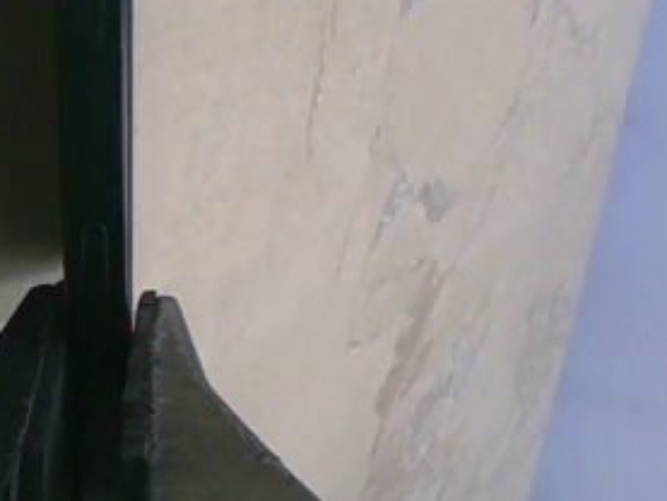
Prompt: From the camera, how far is point (439, 420)? (Unit: inches) Digits only.
Response: 18.1

Prompt: please estimate depth for point (518, 213)
(Unit: inches) Digits only.
Response: 18.5

Prompt: What is the direct line distance between point (567, 454) and point (530, 413)? (Unit: inches) Digits only.
Response: 4.0

Prompt: Point (530, 413): less than 10 inches from camera? (Y/N)
Response: N

Prompt: Distance of point (567, 454) from camera < 60 inches? (Y/N)
Response: Y

Prompt: Answer this for the image: point (612, 340) closer to the camera than point (145, 201)? (Y/N)
Response: N

Prompt: Using depth, how far is point (518, 213) from point (612, 340)? (Unit: inches) Digits only.
Response: 10.0

